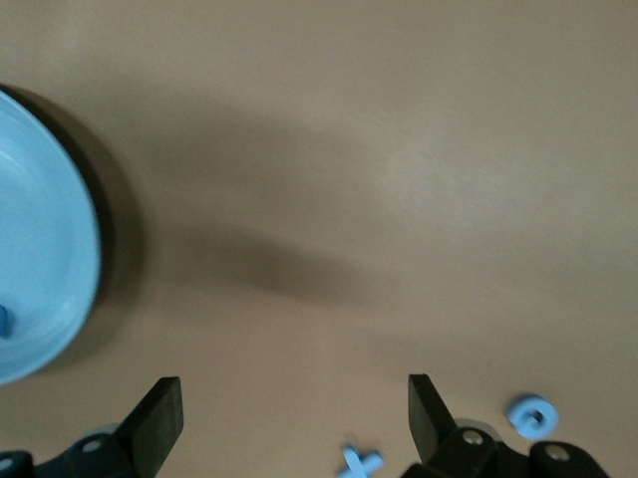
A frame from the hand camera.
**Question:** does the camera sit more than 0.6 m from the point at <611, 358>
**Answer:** Nope

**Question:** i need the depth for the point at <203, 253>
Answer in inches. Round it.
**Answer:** The depth is 10 in.

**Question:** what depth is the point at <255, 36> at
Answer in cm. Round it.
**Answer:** I'd say 23 cm.

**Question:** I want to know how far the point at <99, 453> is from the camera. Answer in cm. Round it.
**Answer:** Its depth is about 10 cm.

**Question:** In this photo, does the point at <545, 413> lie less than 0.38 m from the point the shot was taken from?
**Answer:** Yep

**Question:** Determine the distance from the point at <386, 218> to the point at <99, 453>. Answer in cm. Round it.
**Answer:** Roughly 20 cm.

